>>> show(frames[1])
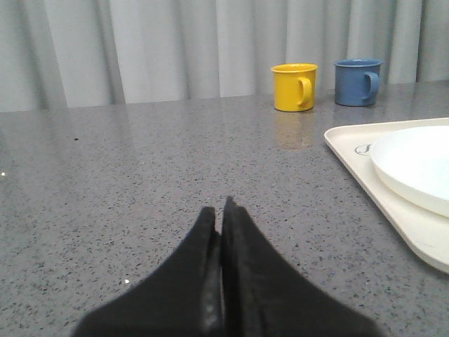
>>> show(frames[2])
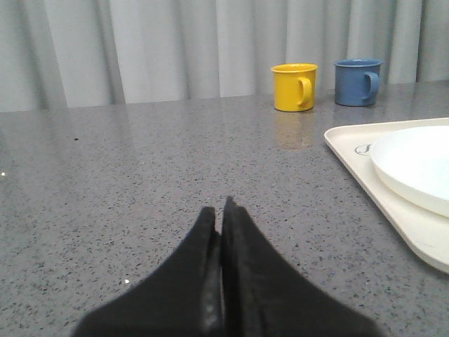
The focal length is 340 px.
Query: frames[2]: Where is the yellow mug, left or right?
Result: right
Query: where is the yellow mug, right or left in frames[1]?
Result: right
